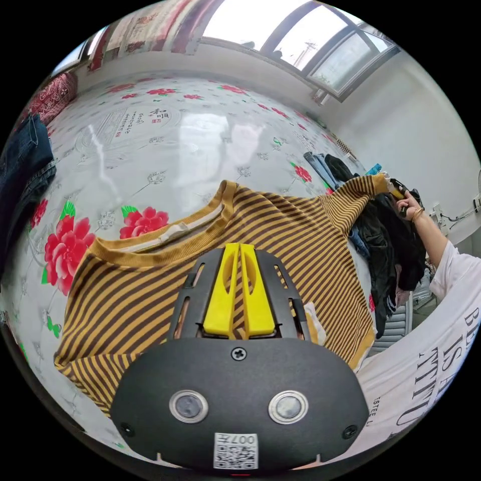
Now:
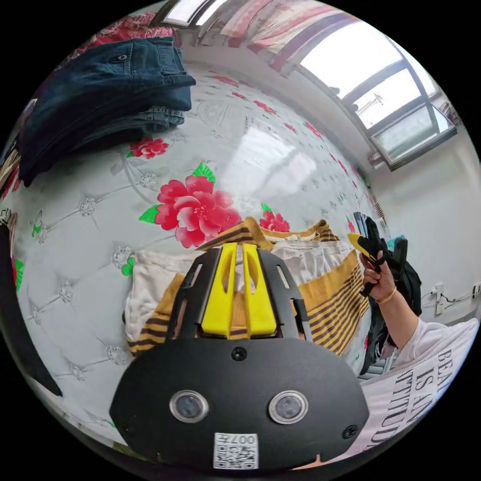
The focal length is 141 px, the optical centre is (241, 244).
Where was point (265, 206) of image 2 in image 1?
[128, 207]
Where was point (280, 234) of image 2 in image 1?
[148, 234]
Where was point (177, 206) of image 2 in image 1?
[54, 259]
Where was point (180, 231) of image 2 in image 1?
[59, 282]
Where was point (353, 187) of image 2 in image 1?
[300, 129]
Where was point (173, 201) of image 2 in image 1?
[51, 256]
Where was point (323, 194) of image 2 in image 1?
[240, 146]
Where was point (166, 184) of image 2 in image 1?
[46, 242]
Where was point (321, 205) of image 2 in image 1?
[235, 161]
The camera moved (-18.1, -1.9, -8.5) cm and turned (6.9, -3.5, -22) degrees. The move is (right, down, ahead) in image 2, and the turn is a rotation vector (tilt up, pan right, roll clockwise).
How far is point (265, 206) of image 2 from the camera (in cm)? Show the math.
In image 1: (128, 207)
Lens distortion: too large to triangulate
Depth by eye ≈ 27.4 cm
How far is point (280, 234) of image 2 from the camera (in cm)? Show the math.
In image 1: (148, 234)
Lens distortion: too large to triangulate
Depth by eye ≈ 26.3 cm
